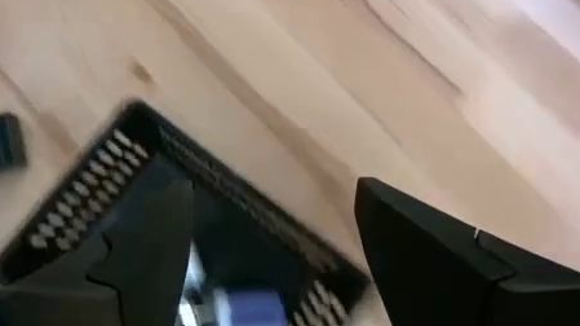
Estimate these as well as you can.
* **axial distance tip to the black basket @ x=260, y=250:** 115 mm.
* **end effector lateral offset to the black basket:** 2 mm to the left.
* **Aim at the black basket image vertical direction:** Down.
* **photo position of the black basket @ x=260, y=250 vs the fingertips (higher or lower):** Lower.
